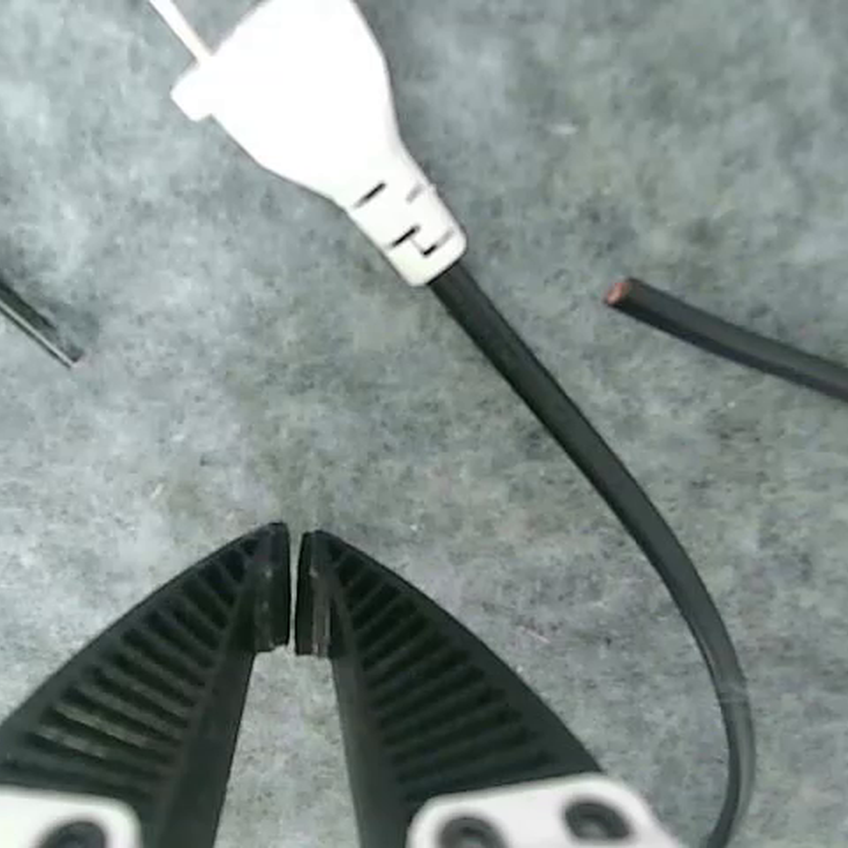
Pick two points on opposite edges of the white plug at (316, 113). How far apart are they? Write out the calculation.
Real size ≈ 1.9 cm
Edge pixels: (274, 170), (374, 37)
Size in the image = √((374 - 274)² + (170 - 37)²) = 166 px
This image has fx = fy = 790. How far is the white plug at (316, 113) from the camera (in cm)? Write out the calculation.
Distance from the camera = focal length · real size / size in the image = 790 · 1.9 / 166 = 9.0 cm
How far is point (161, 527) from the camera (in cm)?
12.4
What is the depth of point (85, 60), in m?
0.101
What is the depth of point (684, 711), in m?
0.136
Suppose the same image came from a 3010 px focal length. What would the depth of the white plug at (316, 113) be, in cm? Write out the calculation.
Distance from the camera = focal length · real size / size in the image = 3010 · 1.9 / 166 = 34.5 cm
